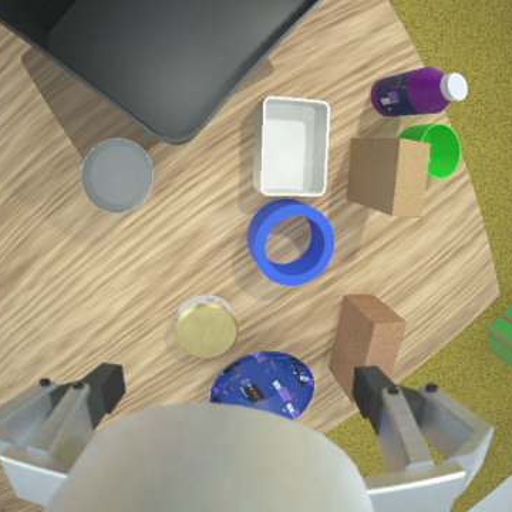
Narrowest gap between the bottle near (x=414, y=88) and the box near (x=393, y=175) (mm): 39 mm
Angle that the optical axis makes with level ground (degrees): 69 deg
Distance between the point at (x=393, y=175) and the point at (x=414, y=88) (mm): 107 mm
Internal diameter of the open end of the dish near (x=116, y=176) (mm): 87 mm
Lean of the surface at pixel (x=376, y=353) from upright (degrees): 89 deg
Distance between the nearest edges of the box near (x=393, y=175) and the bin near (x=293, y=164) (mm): 51 mm
